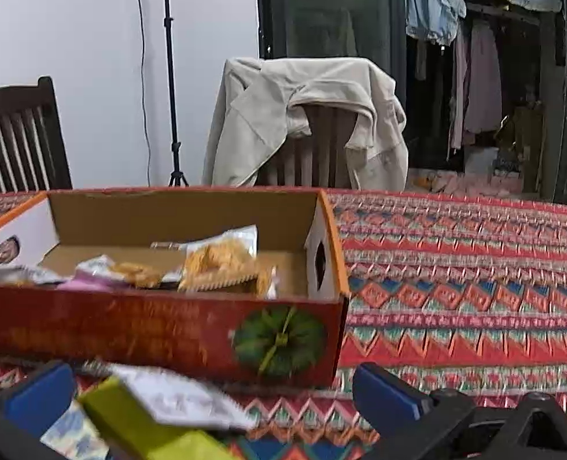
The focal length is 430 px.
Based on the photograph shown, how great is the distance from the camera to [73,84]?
125.7 centimetres

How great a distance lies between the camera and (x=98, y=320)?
25.6 centimetres

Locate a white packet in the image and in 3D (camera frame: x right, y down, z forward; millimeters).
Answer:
[184,401], at (-52, 94, 216)

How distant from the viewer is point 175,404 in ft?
0.68

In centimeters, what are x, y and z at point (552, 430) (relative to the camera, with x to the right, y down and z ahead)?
(5.8, 3.9, 7.0)

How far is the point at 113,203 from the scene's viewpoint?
18.27 inches

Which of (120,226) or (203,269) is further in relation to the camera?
(120,226)

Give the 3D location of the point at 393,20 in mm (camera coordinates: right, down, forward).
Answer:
(552, -997, 1838)

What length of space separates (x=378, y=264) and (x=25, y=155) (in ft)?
3.23

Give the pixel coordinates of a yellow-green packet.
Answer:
(179,448)

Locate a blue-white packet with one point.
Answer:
(80, 439)

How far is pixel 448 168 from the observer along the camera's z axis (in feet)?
11.21

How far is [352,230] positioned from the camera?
1.783ft

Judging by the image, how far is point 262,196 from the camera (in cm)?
45.8

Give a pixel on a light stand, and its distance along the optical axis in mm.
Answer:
(164, 20), 1655 mm

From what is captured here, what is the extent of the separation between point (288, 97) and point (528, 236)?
2.632 feet

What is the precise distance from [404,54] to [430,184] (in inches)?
65.15

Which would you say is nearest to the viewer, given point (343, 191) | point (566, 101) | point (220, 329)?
point (220, 329)

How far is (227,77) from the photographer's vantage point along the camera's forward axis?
1.17 metres

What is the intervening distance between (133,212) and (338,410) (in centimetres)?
32.5

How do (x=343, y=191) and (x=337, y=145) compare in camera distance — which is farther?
(x=337, y=145)
